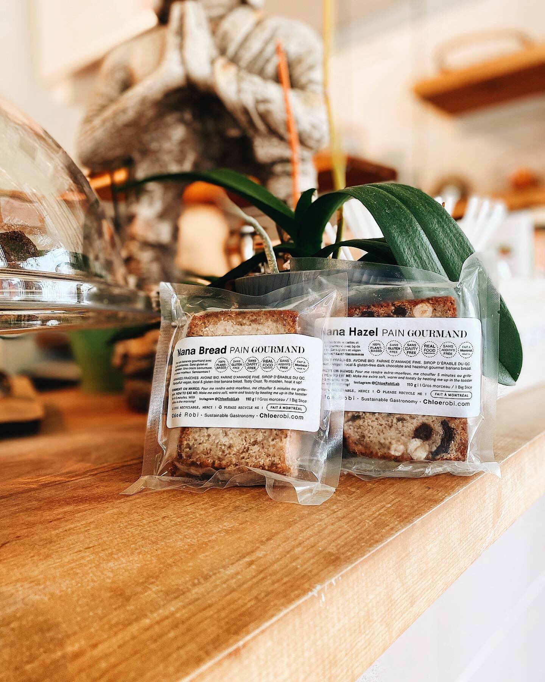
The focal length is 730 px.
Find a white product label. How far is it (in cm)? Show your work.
Position in the image: (410, 365)
Edge pixels: (332, 352), (480, 374)
Span in the image = √((480 - 332)² + (374 - 352)²) = 150 px
Actual span ≈ 9.8 cm
Distance = focal length · actual span / span in the image = 730 · 9.8 / 150 = 47.7 cm
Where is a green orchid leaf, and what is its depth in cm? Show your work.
Position in the image: (416, 244)
Edge pixels: (344, 189), (520, 344)
Span in the image = √((520 - 344)² + (344 - 189)²) = 235 px
Actual span ≈ 16.1 cm
Distance = focal length · actual span / span in the image = 730 · 16.1 / 235 = 50.0 cm
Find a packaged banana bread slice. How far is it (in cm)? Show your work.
Position in the image: (248, 391)
Edge pixels: (217, 485), (281, 289)
Span in the image = √((281 - 217)² + (485 - 289)²) = 206 px
Actual span ≈ 13.4 cm
Distance = focal length · actual span / span in the image = 730 · 13.4 / 206 = 47.5 cm
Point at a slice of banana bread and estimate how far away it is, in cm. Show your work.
Position in the image: (402, 426)
Edge pixels: (405, 461), (407, 300)
Span in the image = √((407 - 405)² + (461 - 300)²) = 161 px
Actual span ≈ 10.6 cm
Distance = focal length · actual span / span in the image = 730 · 10.6 / 161 = 48.1 cm
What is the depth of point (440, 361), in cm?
47.5
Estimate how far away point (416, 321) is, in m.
0.481
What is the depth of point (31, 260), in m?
0.512
